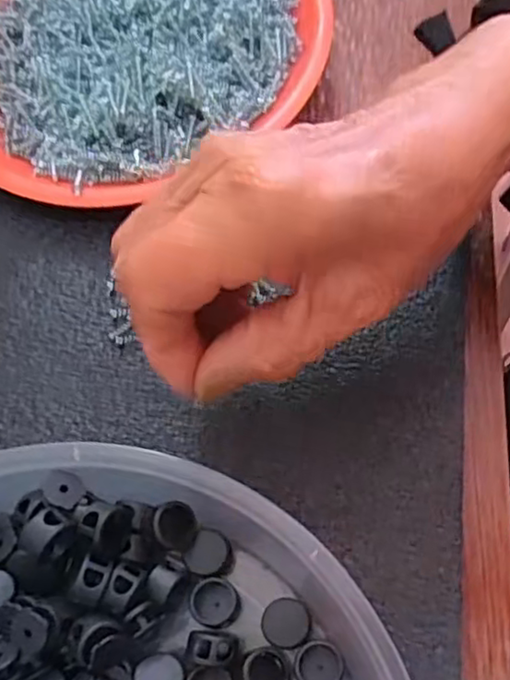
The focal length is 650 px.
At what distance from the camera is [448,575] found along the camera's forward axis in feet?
0.740

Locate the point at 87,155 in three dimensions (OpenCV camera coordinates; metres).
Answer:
(-0.074, -0.081, 0.314)

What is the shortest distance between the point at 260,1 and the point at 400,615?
28.8cm

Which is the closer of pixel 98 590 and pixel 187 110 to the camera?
pixel 98 590

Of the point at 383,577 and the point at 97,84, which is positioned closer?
the point at 383,577

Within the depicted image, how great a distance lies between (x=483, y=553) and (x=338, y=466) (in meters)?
0.065

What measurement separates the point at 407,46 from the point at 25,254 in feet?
0.711

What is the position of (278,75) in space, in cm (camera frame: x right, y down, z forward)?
(1.2, -12.3, 32.7)

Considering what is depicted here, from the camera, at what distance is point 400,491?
0.240 meters

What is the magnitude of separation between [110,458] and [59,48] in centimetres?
21.4

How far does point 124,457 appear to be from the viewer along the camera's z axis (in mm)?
227

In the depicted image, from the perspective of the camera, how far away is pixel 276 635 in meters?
0.214

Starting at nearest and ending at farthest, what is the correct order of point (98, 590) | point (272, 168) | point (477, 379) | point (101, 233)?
point (272, 168), point (98, 590), point (477, 379), point (101, 233)

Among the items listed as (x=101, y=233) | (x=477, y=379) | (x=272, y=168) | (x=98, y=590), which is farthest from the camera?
(x=101, y=233)

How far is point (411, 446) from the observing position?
0.809 feet

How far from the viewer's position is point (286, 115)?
12.51 inches

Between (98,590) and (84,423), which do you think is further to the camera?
(84,423)

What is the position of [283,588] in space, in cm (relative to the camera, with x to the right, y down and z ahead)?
(1.0, 9.2, 23.0)

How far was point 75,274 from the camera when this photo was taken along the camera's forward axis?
11.93 inches

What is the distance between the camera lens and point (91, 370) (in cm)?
28.1

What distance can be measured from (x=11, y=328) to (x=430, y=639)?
0.215 metres

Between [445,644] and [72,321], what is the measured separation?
0.202m

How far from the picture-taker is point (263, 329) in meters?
0.200
